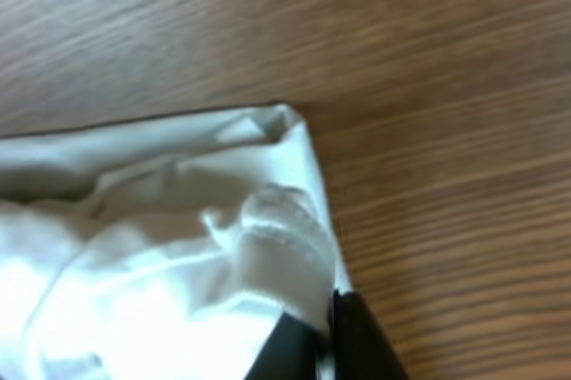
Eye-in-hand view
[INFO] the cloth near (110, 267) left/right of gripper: left
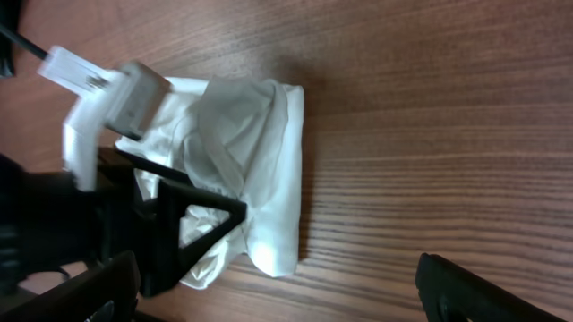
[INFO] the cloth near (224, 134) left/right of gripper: left
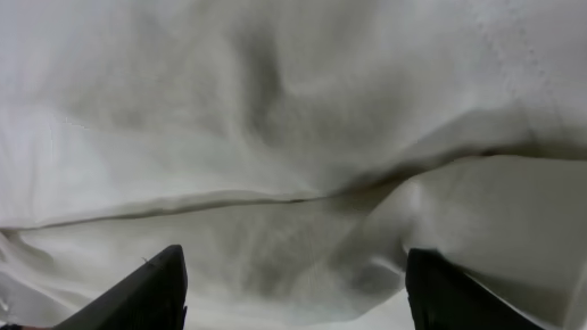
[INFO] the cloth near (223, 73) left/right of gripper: left
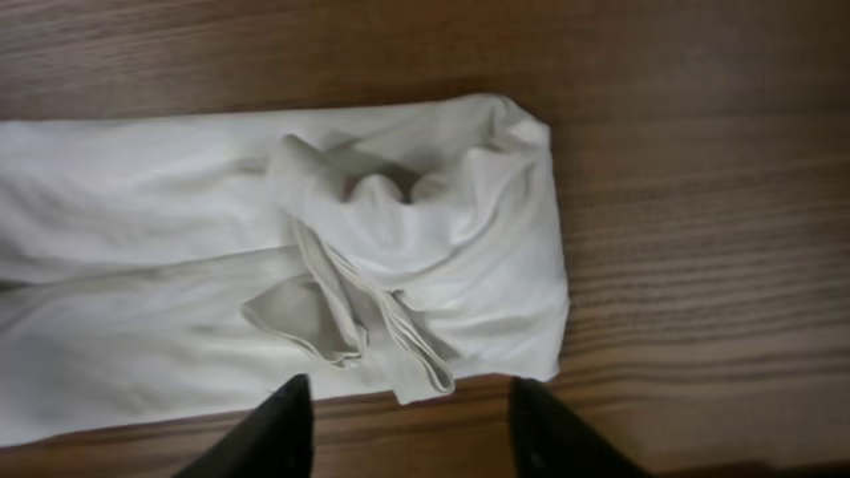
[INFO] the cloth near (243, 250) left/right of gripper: left
